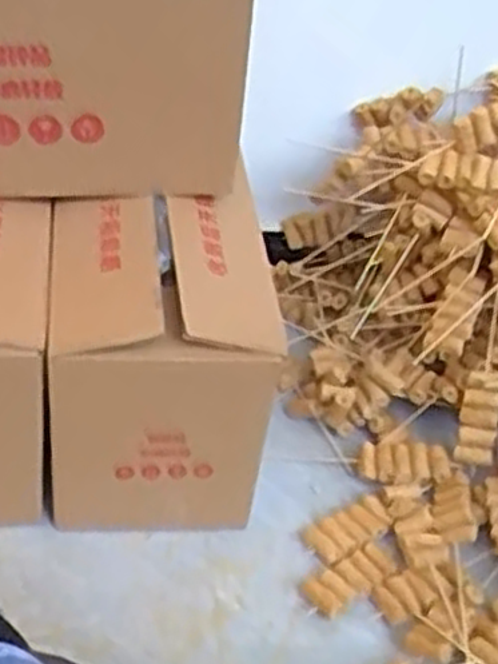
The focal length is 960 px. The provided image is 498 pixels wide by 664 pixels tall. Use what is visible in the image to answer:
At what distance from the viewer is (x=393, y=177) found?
40.11 inches

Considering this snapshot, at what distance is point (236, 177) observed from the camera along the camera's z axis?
2.993 ft

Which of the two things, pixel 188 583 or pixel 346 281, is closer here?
pixel 188 583

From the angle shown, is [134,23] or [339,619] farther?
[339,619]

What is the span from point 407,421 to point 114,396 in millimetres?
357

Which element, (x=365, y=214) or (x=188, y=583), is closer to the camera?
(x=188, y=583)

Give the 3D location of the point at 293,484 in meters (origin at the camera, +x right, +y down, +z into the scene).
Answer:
(0.046, 0.161, 1.028)

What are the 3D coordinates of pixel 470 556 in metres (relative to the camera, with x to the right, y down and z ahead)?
(0.213, 0.216, 0.945)

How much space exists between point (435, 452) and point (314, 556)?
16.6 cm

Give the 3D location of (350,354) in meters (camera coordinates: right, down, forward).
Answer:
(0.111, 0.025, 1.064)

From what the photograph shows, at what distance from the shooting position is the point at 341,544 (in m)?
0.93

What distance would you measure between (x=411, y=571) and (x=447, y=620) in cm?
6.2

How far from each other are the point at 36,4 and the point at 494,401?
579 mm

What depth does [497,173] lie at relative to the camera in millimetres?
949

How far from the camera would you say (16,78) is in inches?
31.04

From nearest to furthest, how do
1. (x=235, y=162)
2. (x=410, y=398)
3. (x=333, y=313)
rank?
(x=235, y=162), (x=410, y=398), (x=333, y=313)

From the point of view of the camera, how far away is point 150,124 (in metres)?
0.83

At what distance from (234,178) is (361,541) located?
368 mm

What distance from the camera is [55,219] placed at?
2.915 feet

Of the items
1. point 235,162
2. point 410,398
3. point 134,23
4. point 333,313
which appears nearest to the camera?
point 134,23

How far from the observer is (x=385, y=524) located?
3.113 ft

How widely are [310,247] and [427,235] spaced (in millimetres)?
196

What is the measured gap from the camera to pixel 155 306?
782mm
